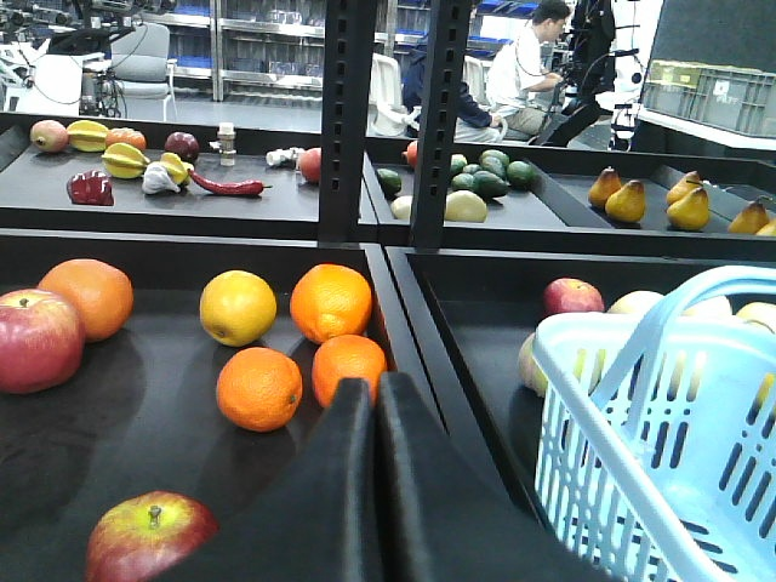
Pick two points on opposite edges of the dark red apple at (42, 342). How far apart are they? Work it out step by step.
True size ≈ 9.2 cm
Opposite edges: (42, 290), (42, 389)
Size in the image = 389 - 290 = 99 px
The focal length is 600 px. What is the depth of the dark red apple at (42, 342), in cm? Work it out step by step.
Distance = focal length × true size / size in the image = 600 × 9.2 / 99 = 55.8 cm
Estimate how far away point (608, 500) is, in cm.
35.4
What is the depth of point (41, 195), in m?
1.114
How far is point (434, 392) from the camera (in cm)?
50.6
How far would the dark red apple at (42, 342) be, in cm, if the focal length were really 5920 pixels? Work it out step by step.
Distance = focal length × true size / size in the image = 5920 × 9.2 / 99 = 550.1 cm
